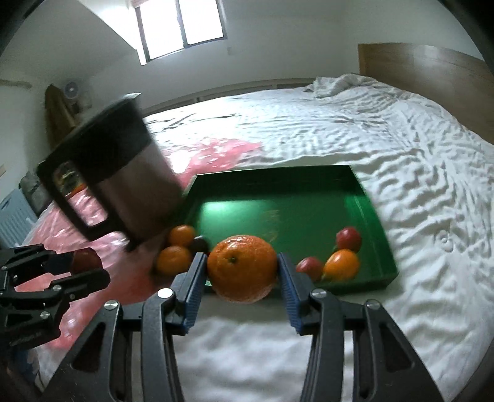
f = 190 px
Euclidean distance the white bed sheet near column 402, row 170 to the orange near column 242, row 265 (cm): 39
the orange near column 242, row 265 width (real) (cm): 4
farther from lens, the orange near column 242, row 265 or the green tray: green tray
